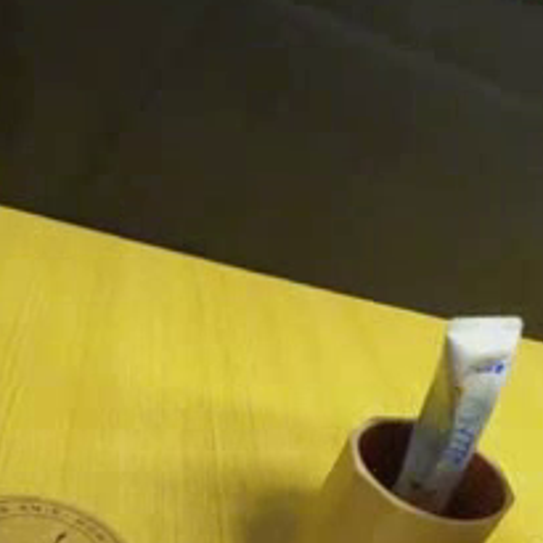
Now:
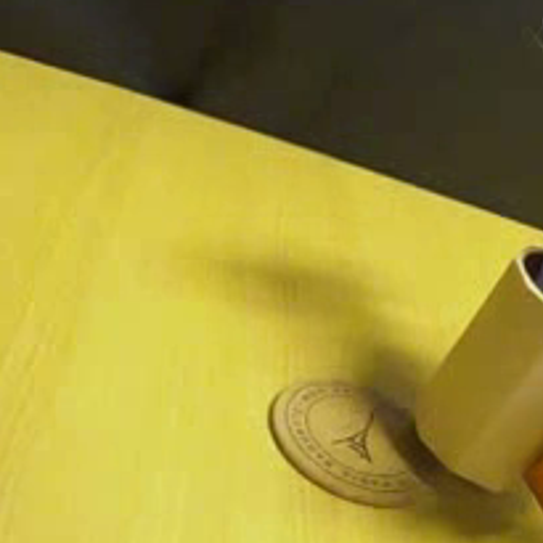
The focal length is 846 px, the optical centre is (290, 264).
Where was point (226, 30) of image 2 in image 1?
out of view
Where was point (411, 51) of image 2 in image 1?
[170, 112]
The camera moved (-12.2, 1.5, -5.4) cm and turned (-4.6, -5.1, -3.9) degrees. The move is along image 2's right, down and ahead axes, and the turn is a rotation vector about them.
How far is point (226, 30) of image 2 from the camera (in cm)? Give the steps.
Same point in image 1: out of view, so can't triangulate
Depth ≈ 65.5 cm
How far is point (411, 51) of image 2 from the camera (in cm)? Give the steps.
Same point in image 1: (170, 112)
Lens distortion: too large to triangulate
Depth ≈ 65.9 cm
